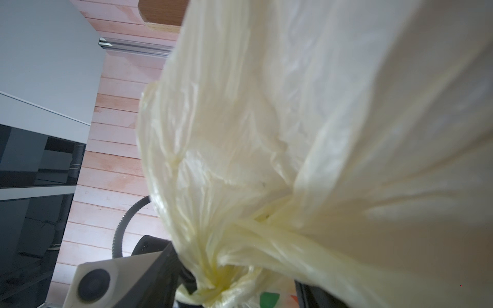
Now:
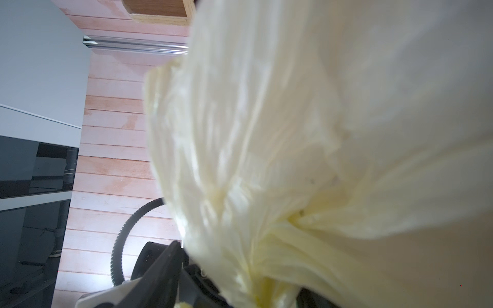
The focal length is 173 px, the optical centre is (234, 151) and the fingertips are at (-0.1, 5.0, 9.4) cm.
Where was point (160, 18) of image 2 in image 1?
[172, 27]
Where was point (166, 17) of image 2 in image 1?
[177, 27]
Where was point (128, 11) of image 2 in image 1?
[143, 19]
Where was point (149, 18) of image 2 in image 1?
[162, 27]
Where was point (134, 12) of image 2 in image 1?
[149, 21]
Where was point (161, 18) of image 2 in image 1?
[173, 28]
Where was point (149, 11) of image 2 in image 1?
[163, 20]
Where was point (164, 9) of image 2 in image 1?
[176, 20]
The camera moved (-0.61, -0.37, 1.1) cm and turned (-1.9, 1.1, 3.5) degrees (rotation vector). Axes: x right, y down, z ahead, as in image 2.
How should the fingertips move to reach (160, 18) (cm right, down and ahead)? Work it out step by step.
Match in image 1: (172, 27)
Lens distortion: small
Corrected for the turn = (172, 27) rotated by (1.9, -1.1, -3.5) degrees = (159, 21)
Shift in y = 21 - 18 = 3 px, too small to triangulate
Depth ≈ 18.5 cm
Right of the camera ≈ -7.9 cm
Down from the camera ≈ -13.4 cm
From the fingertips = (right, down, depth) - fingertips = (-7.9, -13.4, 18.5) - (-0.1, 5.0, 9.4) = (-7.8, -18.4, 9.1) cm
Between the fingers? no
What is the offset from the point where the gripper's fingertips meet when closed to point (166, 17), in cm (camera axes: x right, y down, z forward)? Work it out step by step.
Match in image 1: (177, 27)
Lens distortion: small
Corrected for the turn = (177, 27) rotated by (1.9, -1.1, -3.5) degrees = (164, 21)
Shift in y = 21 - 17 = 4 px, too small to triangulate
Depth ≈ 18.3 cm
Right of the camera ≈ -7.3 cm
Down from the camera ≈ -13.4 cm
From the fingertips = (right, down, depth) - fingertips = (-7.3, -13.4, 18.3) - (-0.1, 5.0, 9.4) = (-7.2, -18.4, 8.9) cm
Between the fingers? no
